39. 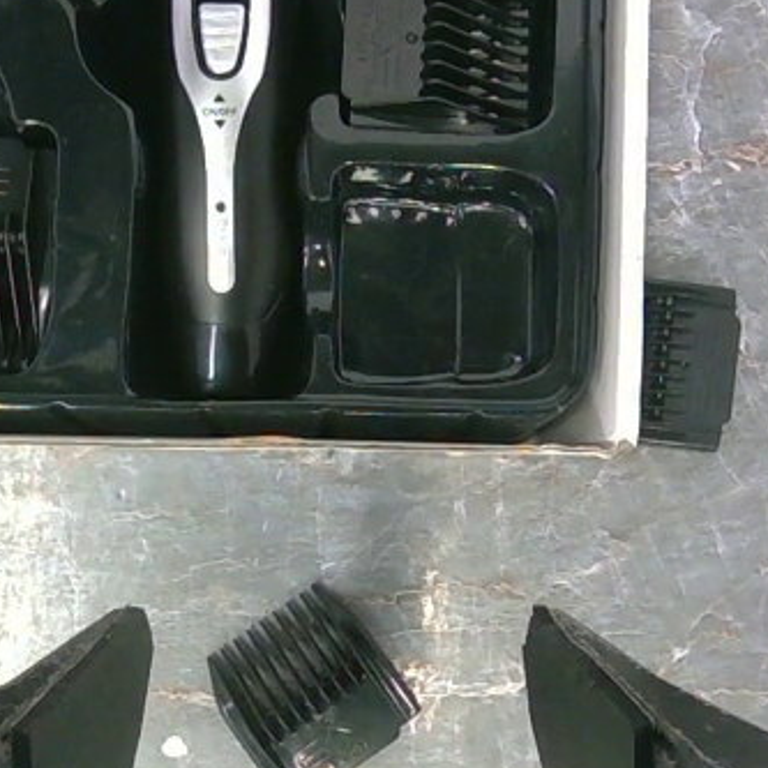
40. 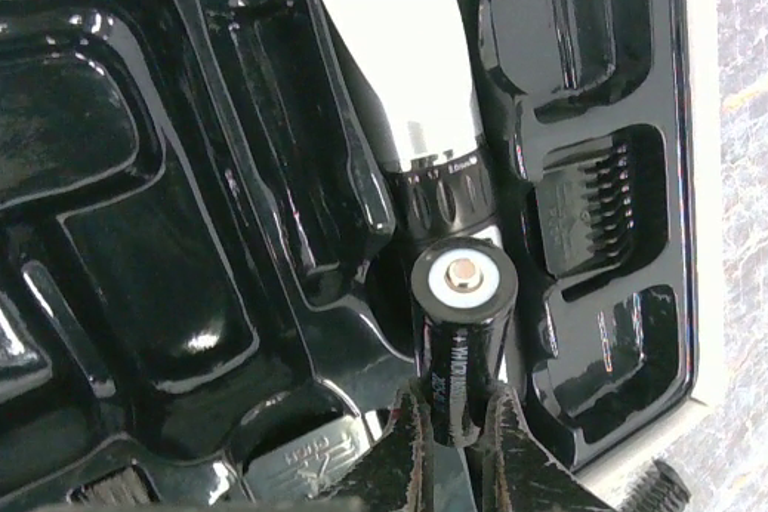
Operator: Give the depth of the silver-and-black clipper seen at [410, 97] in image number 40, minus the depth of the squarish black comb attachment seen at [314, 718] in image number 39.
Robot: -109 mm
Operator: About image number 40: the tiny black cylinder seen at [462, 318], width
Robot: roughly 17 mm
